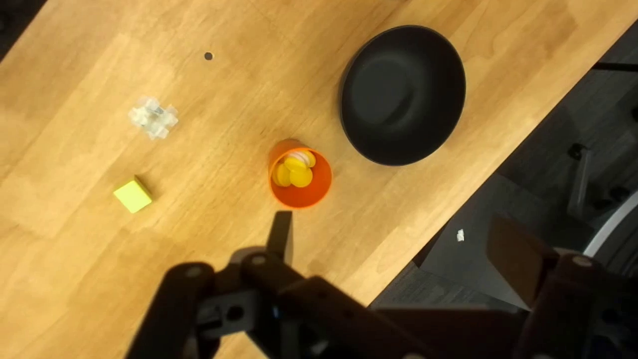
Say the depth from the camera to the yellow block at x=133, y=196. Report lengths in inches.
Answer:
~17.4 in
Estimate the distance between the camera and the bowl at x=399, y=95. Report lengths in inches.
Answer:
~20.1 in
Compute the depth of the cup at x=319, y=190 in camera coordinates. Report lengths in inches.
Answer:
~18.0 in
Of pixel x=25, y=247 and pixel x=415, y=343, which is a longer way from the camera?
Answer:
pixel x=25, y=247
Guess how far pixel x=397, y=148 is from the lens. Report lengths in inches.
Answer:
~19.8 in
